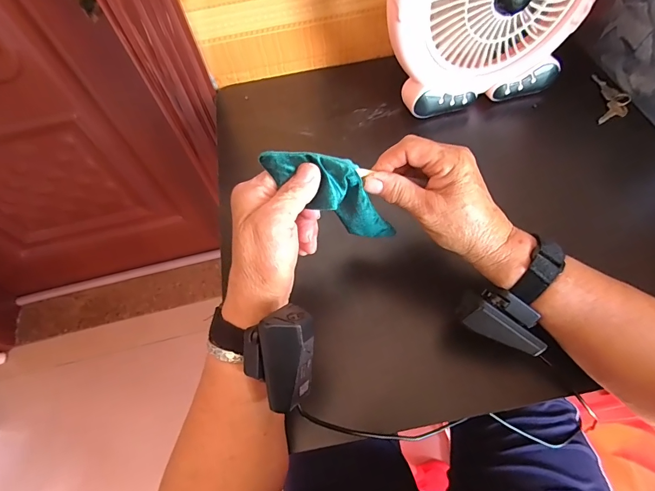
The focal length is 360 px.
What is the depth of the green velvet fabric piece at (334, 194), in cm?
30.4
